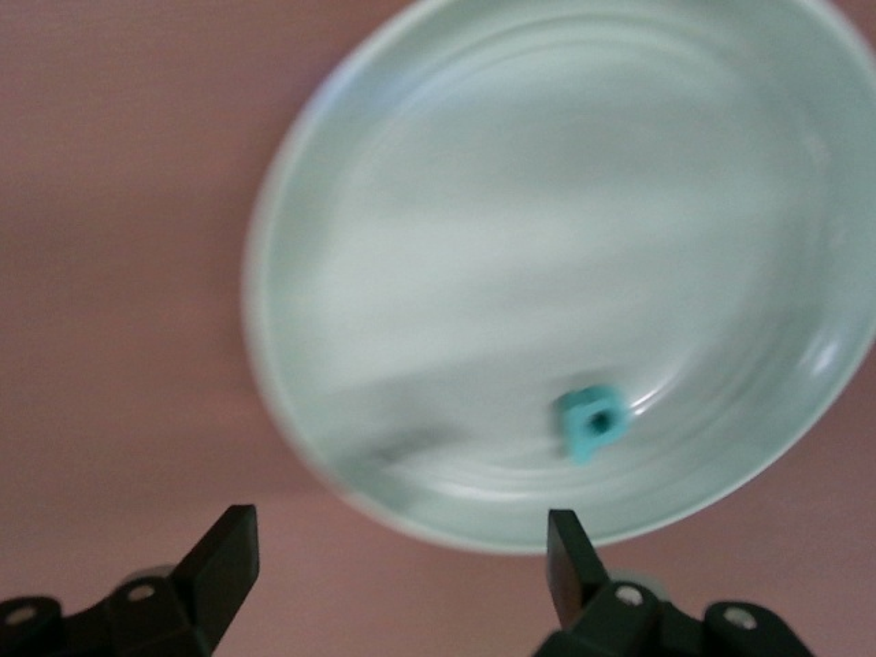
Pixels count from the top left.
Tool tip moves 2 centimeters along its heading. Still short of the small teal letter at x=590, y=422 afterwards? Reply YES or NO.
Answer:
YES
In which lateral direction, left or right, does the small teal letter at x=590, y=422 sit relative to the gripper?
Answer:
right
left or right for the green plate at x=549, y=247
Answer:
right
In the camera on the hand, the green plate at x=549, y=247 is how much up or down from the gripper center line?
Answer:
up 8.5 centimeters
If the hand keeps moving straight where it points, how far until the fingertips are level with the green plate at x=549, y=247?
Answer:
~2.0 centimeters
